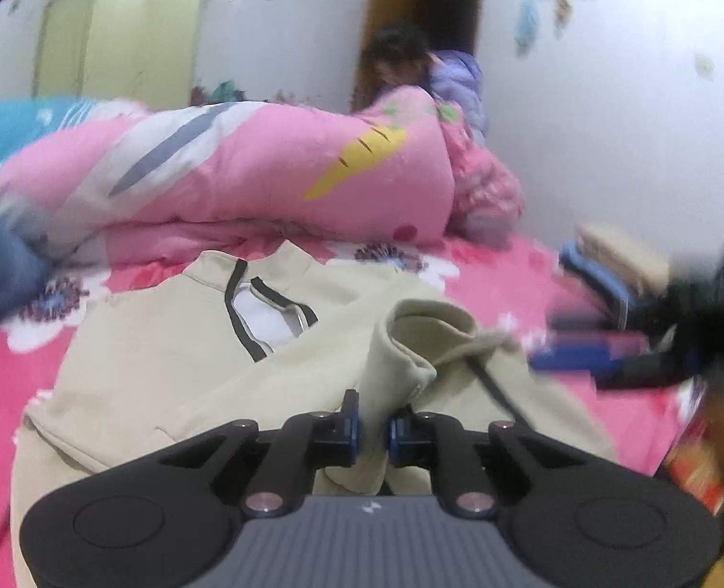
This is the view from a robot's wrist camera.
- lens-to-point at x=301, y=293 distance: 48.3 cm
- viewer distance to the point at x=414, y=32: 89.0 cm
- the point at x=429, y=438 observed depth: 9.4 cm
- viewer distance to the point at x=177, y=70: 158.8 cm
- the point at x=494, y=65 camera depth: 168.4 cm
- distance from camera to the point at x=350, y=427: 9.8 cm
